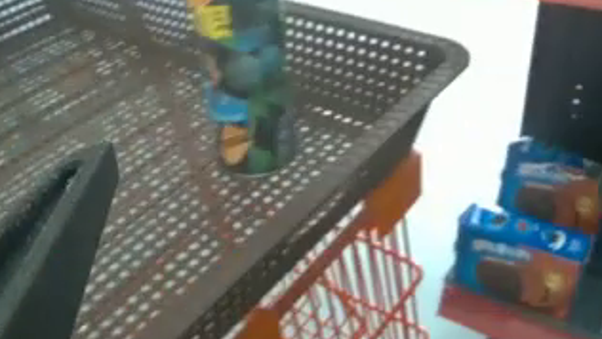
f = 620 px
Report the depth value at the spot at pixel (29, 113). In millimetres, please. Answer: The depth is 580 millimetres.
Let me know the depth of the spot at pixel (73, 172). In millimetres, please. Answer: Roughly 117 millimetres.
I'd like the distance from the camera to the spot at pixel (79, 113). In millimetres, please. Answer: Estimated at 575 millimetres.
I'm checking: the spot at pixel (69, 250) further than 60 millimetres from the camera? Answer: Yes.
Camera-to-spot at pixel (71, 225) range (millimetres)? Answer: The camera is 105 millimetres from the spot at pixel (71, 225).
